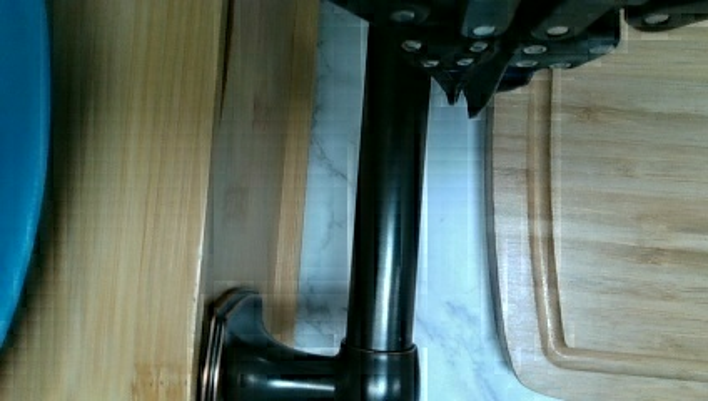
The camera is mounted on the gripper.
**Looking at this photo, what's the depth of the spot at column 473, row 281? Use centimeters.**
About 28.0 cm from the camera.

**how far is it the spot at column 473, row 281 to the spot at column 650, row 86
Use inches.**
It comes to 5.3 in.

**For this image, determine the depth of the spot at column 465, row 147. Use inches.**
Looks like 11.1 in.

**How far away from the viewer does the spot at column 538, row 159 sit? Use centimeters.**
Roughly 26.5 cm.

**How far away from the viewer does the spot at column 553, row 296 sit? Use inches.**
Roughly 10.4 in from the viewpoint.

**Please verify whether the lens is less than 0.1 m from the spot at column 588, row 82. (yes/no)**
no

